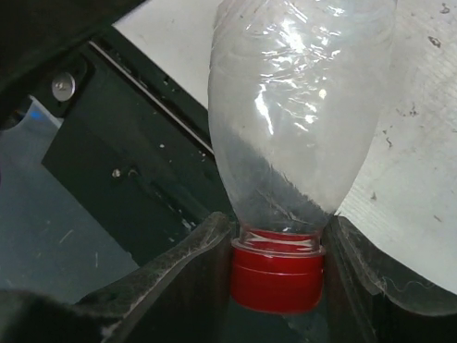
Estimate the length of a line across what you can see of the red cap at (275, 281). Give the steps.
Physical span ≈ 1.7 cm
Opposite edges: (273, 312), (278, 256)
Apparent span = sqrt((278 - 273)^2 + (312 - 256)^2) = 56 px
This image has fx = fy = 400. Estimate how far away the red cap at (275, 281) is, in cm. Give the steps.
Distance = focal length * physical span / apparent span = 400 * 1.7 / 56 = 12.1 cm
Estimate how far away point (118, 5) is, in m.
0.167
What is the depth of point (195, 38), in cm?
36.2
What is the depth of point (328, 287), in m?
0.121
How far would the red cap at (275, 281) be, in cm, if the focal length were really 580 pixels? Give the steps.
Distance = focal length * physical span / apparent span = 580 * 1.7 / 56 = 17.6 cm
